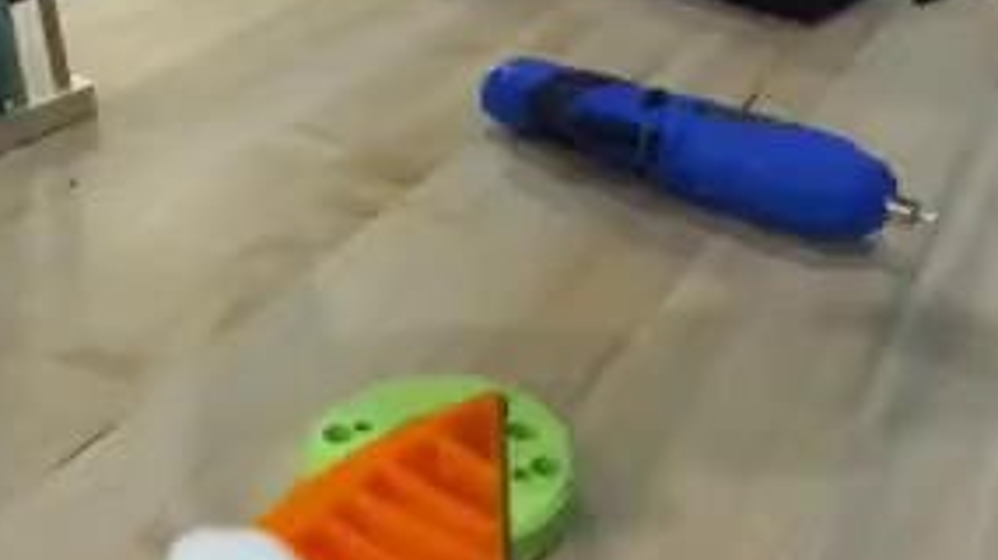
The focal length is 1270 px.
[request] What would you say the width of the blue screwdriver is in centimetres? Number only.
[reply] 4.4
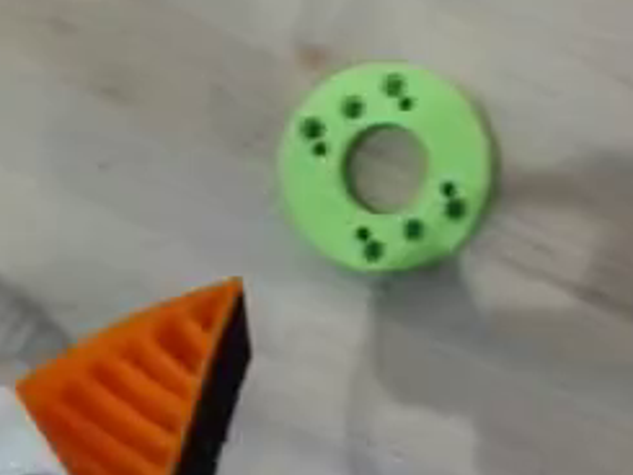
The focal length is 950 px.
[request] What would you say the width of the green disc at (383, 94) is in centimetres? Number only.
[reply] 8.9
